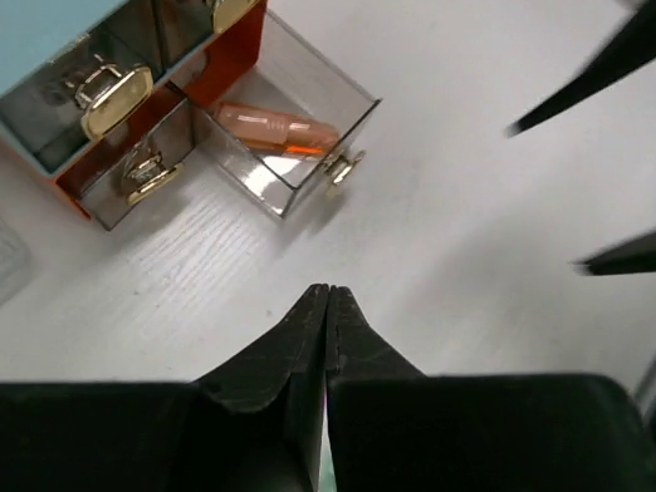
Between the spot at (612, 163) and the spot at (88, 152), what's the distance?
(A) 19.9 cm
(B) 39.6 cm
(B)
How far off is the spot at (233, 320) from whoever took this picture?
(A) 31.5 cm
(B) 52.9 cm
(A)
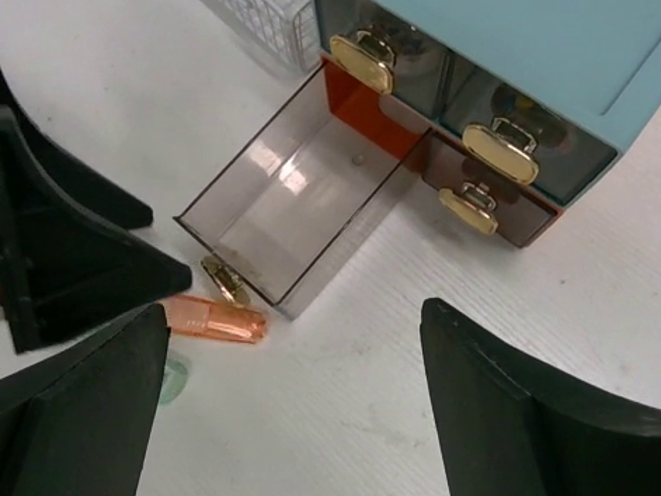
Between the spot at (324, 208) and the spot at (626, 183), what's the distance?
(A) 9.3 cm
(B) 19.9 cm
(B)
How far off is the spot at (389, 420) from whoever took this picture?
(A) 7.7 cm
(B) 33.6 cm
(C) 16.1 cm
(B)
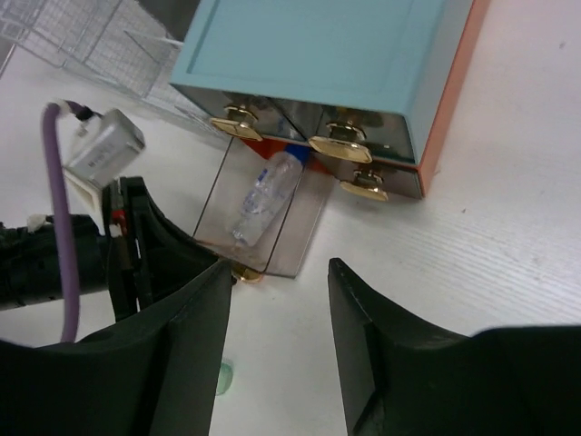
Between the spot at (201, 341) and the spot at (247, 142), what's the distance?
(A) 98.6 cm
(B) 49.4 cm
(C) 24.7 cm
(C)
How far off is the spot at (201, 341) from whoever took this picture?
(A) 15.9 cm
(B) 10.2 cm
(B)
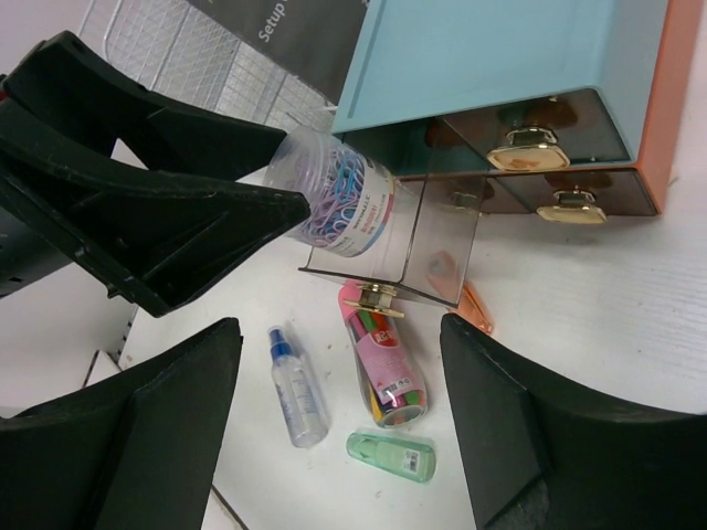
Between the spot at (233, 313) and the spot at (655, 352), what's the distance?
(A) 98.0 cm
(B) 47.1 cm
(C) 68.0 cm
(B)
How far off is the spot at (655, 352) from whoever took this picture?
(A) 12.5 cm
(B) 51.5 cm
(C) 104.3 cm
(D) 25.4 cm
(D)
